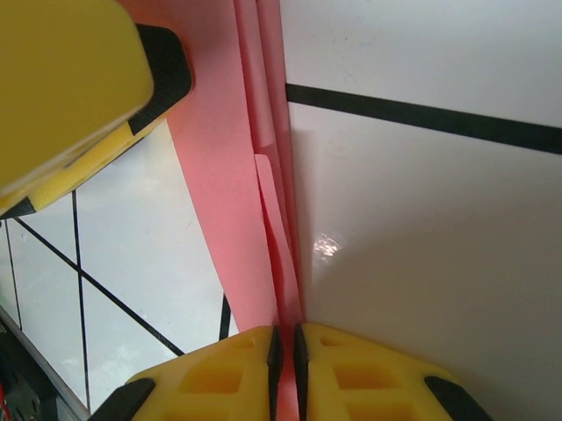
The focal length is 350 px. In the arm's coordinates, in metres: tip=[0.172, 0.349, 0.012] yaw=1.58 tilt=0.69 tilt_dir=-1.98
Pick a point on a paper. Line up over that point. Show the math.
Paper: at (228, 175)
Going straight down, the gripper lands at: (288, 342)
Gap right in the image ≈ -0.016 m
Gap up in the image ≈ 0.044 m
Image right, in the arm's axes = (cos(yaw), sin(yaw)) = (cos(1.58), sin(1.58)) = (-0.009, 1.000)
Image up, in the arm's axes = (-sin(yaw), cos(yaw)) = (-1.000, -0.009)
Move = gap right × image right + gap up × image up = -0.016 × (-0.009, 1.000) + 0.044 × (-1.000, -0.009) = (-0.044, -0.016) m
Target = tip + move = (0.172, 0.349) + (-0.044, -0.016) = (0.128, 0.333) m
Distance to move = √((-0.044)² + (-0.016)²) = 0.047 m
Lined up already (within 0.02 m)? 0.047 ≥ 0.02, so no
